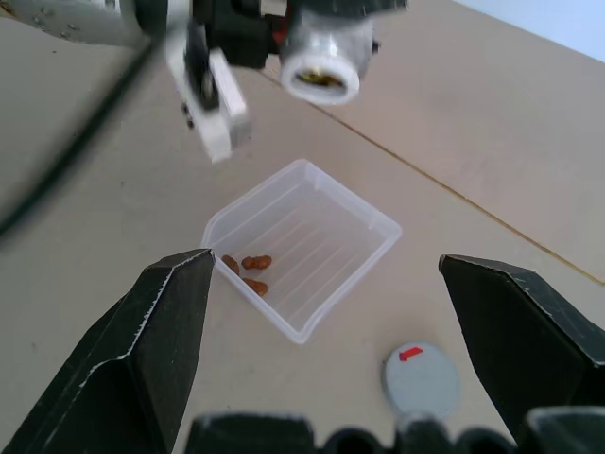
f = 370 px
depth of point (312, 241) = 30.1 cm
lens-to-point (306, 334) distance = 24.5 cm
depth difference (the box near (359, 236) farther than the grey lid near (422, 380)) = 7.1 cm
lens-to-point (38, 351) distance = 23.1 cm
viewer distance to point (310, 29) = 19.7 cm
point (304, 246) camera distance = 29.8 cm
3D dist point (537, 227) to the grey lid near (422, 380) = 18.8 cm
